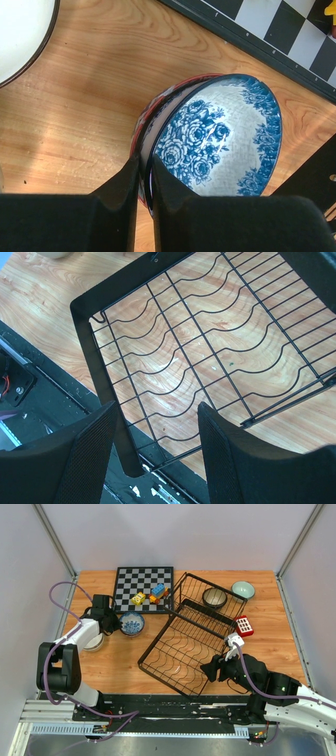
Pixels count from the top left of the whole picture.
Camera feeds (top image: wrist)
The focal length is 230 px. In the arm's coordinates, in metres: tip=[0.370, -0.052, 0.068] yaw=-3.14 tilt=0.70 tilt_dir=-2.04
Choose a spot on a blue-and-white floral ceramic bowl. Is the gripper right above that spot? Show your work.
Blue-and-white floral ceramic bowl: pixel (213, 137)
Going straight down, the gripper lands at: (122, 132)
Error right in the image ≈ 0.064 m
Error up in the image ≈ 0.003 m
Image right, in the arm's axes = (cos(yaw), sin(yaw)) = (cos(-3.14), sin(-3.14)) = (-1.000, -0.002)
Image up, in the arm's axes = (-sin(yaw), cos(yaw)) = (0.002, -1.000)
Move = error right × image right + error up × image up = 0.064 × (-1.000, -0.002) + 0.003 × (0.002, -1.000) = (-0.064, -0.003) m
Goal = tip + move = (0.370, -0.052) + (-0.064, -0.003) = (0.306, -0.055) m
Distance to move = √((-0.064)² + (-0.003)²) = 0.064 m
Lined up (within 0.02 m)? 0.064 ≥ 0.02, so no
